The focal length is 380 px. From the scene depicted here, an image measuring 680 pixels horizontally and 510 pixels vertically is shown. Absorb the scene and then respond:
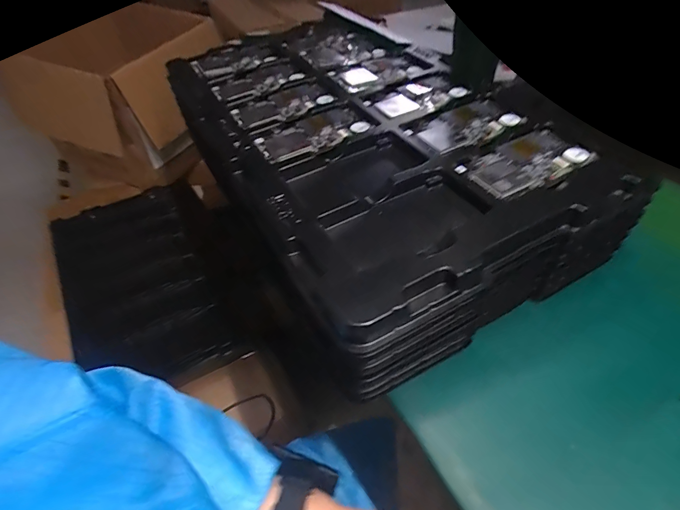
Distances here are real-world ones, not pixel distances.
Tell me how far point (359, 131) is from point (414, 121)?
0.202 ft

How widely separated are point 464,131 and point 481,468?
318 mm

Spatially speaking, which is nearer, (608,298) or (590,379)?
(590,379)

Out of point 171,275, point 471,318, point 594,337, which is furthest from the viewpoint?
point 171,275

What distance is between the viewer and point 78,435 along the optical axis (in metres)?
0.15

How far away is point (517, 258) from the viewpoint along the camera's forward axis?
30.4cm

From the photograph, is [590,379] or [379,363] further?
[590,379]

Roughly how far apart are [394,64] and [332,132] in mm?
180

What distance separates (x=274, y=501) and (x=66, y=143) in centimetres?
111.6

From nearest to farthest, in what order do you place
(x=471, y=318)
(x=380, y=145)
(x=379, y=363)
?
(x=379, y=363) → (x=471, y=318) → (x=380, y=145)

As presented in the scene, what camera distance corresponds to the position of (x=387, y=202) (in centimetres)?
34.3

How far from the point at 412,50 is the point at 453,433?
19.94 inches

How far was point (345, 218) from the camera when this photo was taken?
33.2cm

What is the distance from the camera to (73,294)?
889 mm

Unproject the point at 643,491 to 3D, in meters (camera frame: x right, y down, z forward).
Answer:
(0.210, 0.164, 0.263)

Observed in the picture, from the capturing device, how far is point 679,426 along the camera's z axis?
0.29 m

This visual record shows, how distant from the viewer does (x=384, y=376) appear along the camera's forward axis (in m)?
0.30

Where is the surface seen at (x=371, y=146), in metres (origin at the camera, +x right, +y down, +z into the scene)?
(0.034, -0.117, 0.408)

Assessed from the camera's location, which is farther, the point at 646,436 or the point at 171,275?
the point at 171,275

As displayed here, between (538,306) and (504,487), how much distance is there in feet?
0.56

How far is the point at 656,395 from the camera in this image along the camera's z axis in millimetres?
307

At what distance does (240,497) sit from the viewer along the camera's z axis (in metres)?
0.28

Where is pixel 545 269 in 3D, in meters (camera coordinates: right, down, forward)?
(0.186, 0.013, 0.342)
